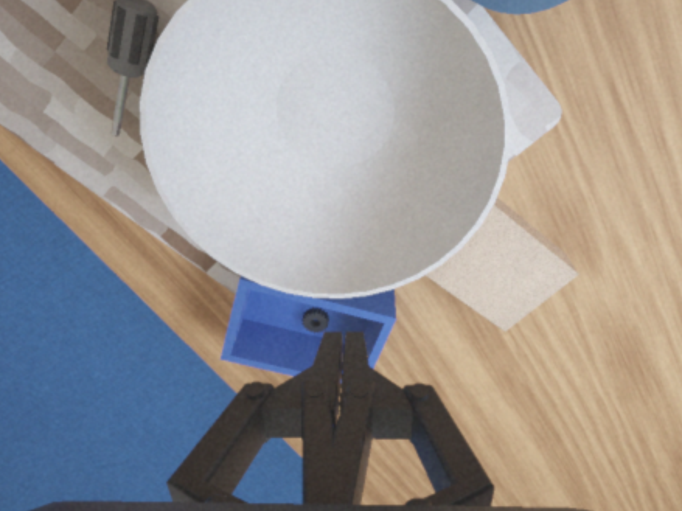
1. In this image, how far are the gripper's fingertips from the bowl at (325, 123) (cm)? Roughly is fine.
~20 cm.
2. Is point (657, 292) positioned to the left or right of the gripper in this frame?
Right.
3. Which way, and how far, should the hand shift sideways to be centered on the box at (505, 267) (cm)? Roughly is fine.
10 cm to the right.
4. Lining up with the screwdriver — what's the left/right and up/down move for the gripper (cm)? Roughly is fine.
13 cm to the left, then 5 cm up.
5. Left or right: where is the gear relative to the jaws?
Left.
6. how much do we shift the wrist sideways to center the fingers on the tray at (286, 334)
In cm, please. Roughly is fine.
6 cm to the left.
7. How far forward of the tool tip is the box, along the tool axis (cm)? Roughly is fine.
~18 cm.
